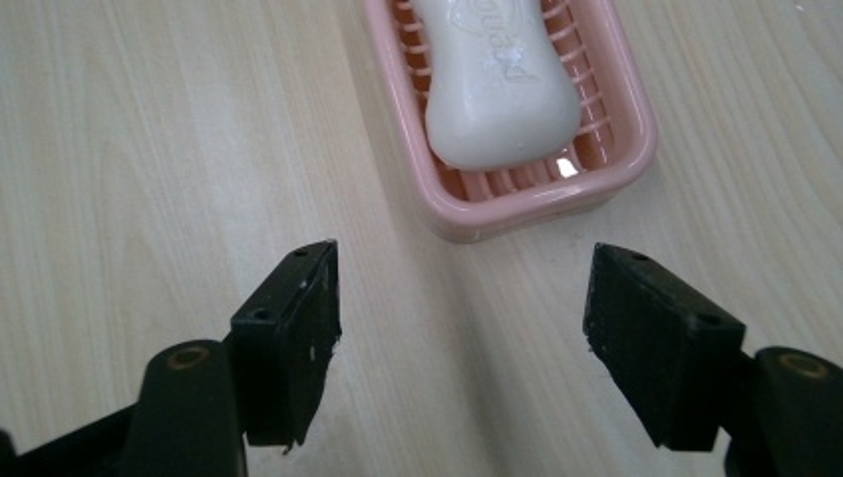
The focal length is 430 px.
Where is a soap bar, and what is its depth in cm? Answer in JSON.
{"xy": [502, 114], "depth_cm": 13.5}
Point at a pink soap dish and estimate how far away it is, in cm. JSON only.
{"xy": [482, 203], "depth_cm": 14.6}
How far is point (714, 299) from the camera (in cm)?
17.2
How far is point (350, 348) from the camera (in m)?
0.173
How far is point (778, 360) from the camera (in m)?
0.064
